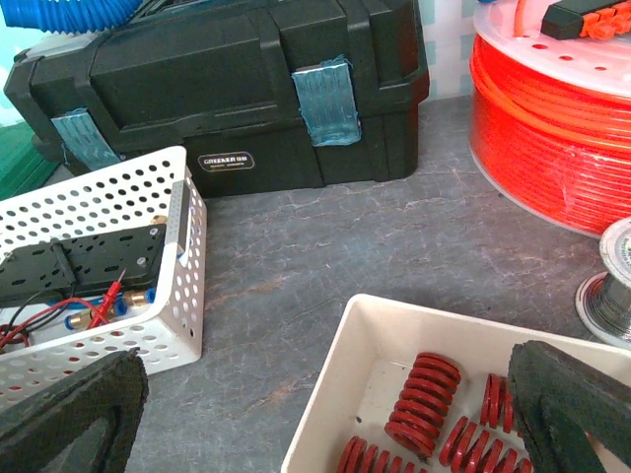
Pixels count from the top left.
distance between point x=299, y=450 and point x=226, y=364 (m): 0.133
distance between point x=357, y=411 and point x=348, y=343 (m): 0.056
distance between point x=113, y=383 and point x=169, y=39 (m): 0.321
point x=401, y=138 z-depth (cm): 35.4
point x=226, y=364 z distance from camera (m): 0.302
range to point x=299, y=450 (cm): 18.4
